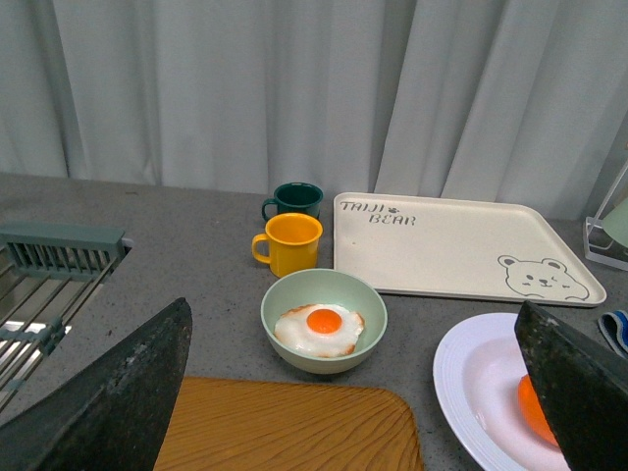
Centering the claw on the plate at pixel <461, 362> means moving it 14.5 centimetres to the right and 24.5 centimetres down.
The approach depth from the fingertips to the plate at pixel <461, 362> is about 20.9 centimetres.
